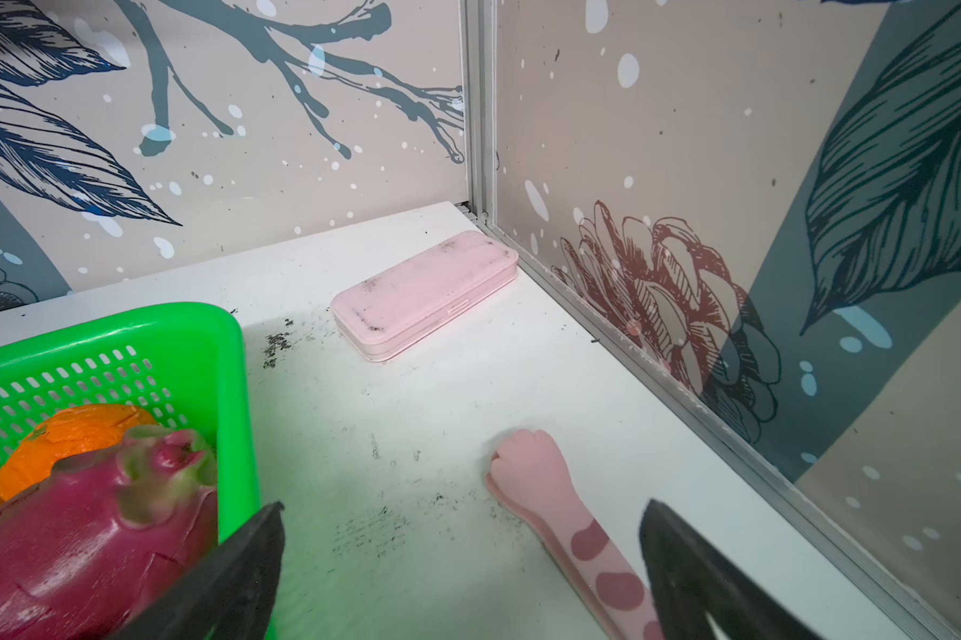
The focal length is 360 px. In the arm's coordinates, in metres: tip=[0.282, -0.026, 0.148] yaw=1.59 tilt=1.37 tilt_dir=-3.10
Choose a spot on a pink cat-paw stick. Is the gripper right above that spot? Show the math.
Pink cat-paw stick: pixel (553, 500)
Where the gripper would land: below the image
Offset right in the image ≈ 0.044 m
Offset up in the image ≈ 0.055 m
Image right, in the arm's axes = (cos(yaw), sin(yaw)) = (cos(1.59), sin(1.59)) = (-0.019, 1.000)
Image up, in the arm's axes = (-sin(yaw), cos(yaw)) = (-1.000, -0.019)
Move = offset right × image right + offset up × image up = 0.044 × (-0.019, 1.000) + 0.055 × (-1.000, -0.019) = (-0.056, 0.043) m
Goal = tip + move = (0.282, -0.026) + (-0.056, 0.043) = (0.226, 0.017) m
Length of the move = √((-0.056)² + 0.043²) = 0.071 m
Lined up (within 0.02 m)? 0.071 ≥ 0.02, so no
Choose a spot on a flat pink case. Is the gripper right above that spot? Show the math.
Flat pink case: pixel (425, 293)
Where the gripper would land: below the image
Offset right in the image ≈ -0.044 m
Offset up in the image ≈ 0.254 m
Image right, in the arm's axes = (cos(yaw), sin(yaw)) = (cos(1.59), sin(1.59)) = (-0.019, 1.000)
Image up, in the arm's axes = (-sin(yaw), cos(yaw)) = (-1.000, -0.019)
Move = offset right × image right + offset up × image up = -0.044 × (-0.019, 1.000) + 0.254 × (-1.000, -0.019) = (-0.253, -0.049) m
Goal = tip + move = (0.282, -0.026) + (-0.253, -0.049) = (0.029, -0.075) m
Length of the move = √((-0.253)² + (-0.049)²) = 0.258 m
Lined up (within 0.02 m)? 0.258 ≥ 0.02, so no
